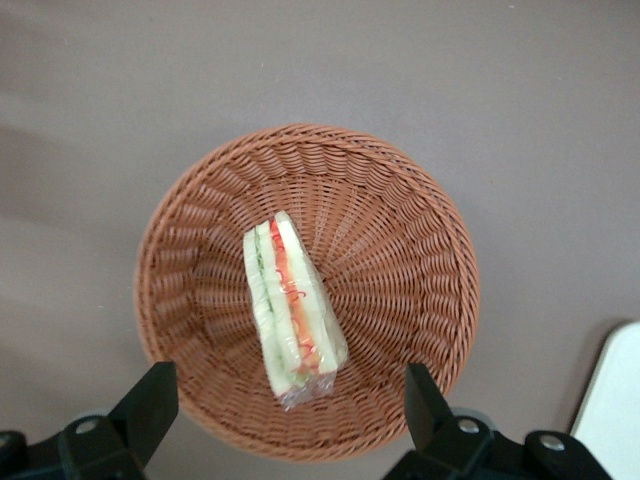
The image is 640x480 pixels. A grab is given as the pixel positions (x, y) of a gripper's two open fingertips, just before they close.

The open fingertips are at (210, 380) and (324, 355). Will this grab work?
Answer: No

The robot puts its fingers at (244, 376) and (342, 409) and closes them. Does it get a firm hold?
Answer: No

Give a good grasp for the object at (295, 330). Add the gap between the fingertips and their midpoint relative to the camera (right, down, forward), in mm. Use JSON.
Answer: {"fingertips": [[236, 341], [348, 300]], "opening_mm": 90, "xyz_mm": [-23, 57, 291]}

